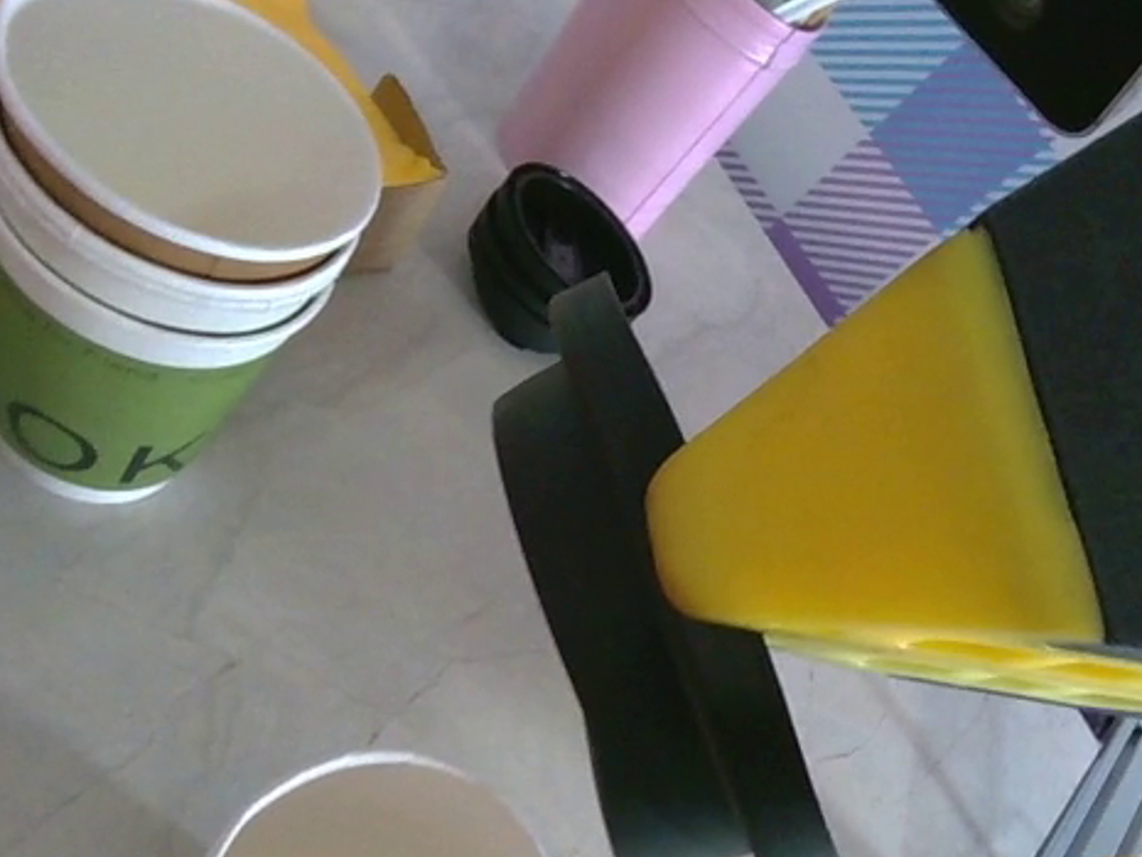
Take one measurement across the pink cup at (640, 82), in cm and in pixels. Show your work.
Actual size ≈ 9.9 cm
Endpoints: (563, 28), (724, 141)
Apparent size = √((724 − 563)² + (141 − 28)²) = 197 px
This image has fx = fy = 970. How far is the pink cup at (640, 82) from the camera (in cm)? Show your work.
Depth = focal length × actual size ÷ apparent size = 970 × 9.9 ÷ 197 = 48.7 cm
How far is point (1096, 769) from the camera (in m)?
0.618
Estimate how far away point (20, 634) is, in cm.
28.5
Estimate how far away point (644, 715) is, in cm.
10.6
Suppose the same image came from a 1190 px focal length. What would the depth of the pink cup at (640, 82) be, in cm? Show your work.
Depth = focal length × actual size ÷ apparent size = 1190 × 9.9 ÷ 197 = 59.8 cm
